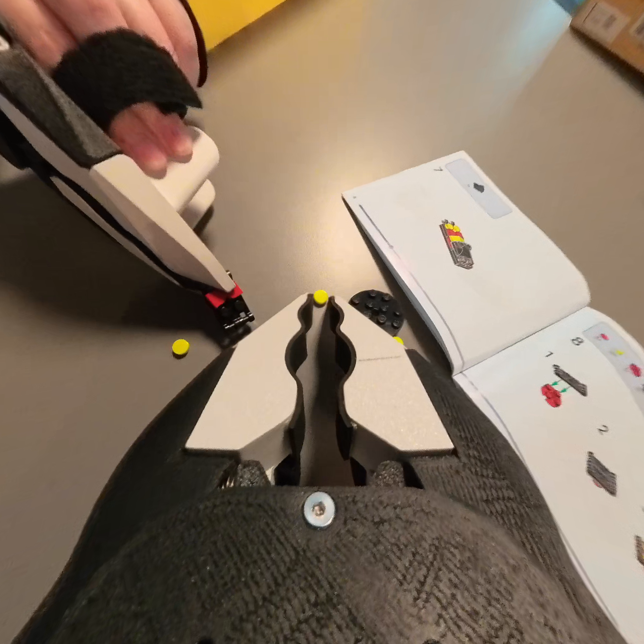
Operator: Point (199, 447) is how far from the camera?
Robot: about 65 millimeters
Operator: what is distance of point (20, 281) to the camera
Robot: about 145 millimeters
Operator: I need to know which of point (161, 134) and point (168, 322) is farther from the camera.
Robot: point (168, 322)
Operator: Report the depth value at point (114, 48).
Robot: about 95 millimeters
Operator: If you stretched a string from point (199, 447) straight to point (161, 134), how long would it be?
Robot: about 126 millimeters
Operator: Between point (10, 76) and point (484, 399), what's closest to the camera?
Robot: point (10, 76)
